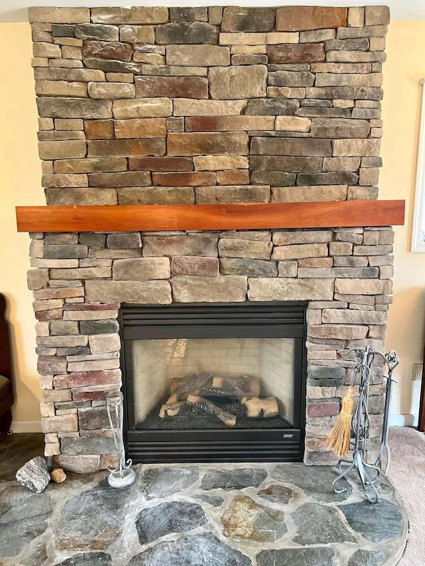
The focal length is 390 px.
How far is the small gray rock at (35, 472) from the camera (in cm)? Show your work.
Endpoints: (20, 485), (46, 461)
Real size ≈ 17.7 cm
Apparent size = sqrt((46 - 20)^2 + (485 - 461)^2) = 35 px
Distance = focal length * real size / apparent size = 390 * 17.7 / 35 = 197.2 cm
